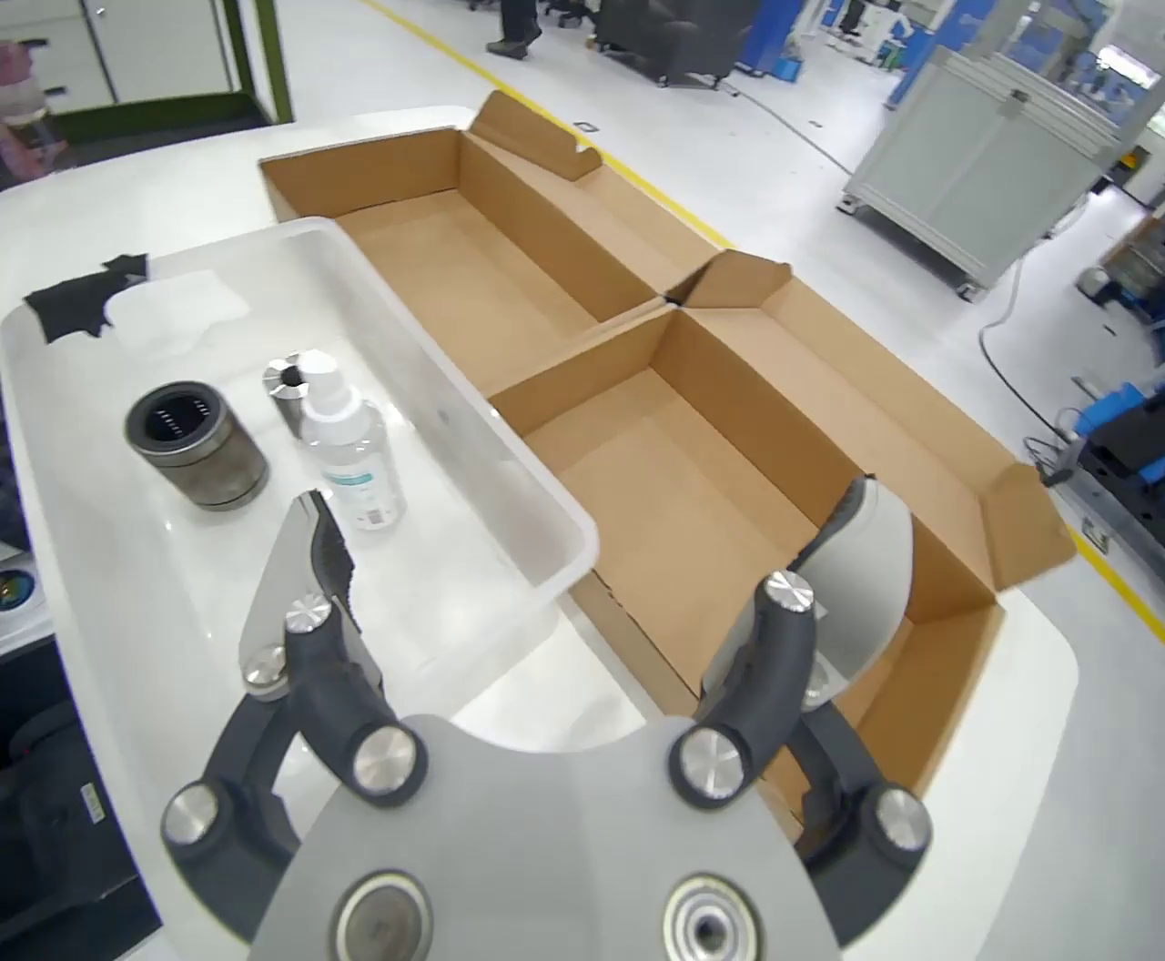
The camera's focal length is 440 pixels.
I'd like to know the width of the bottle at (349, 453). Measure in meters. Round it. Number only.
0.04
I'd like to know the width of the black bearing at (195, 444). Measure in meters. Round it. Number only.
0.05
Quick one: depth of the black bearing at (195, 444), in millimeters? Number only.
227
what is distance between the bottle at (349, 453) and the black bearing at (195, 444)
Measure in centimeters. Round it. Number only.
9
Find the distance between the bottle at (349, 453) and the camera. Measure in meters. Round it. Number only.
0.21
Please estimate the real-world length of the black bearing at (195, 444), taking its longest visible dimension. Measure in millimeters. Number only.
82
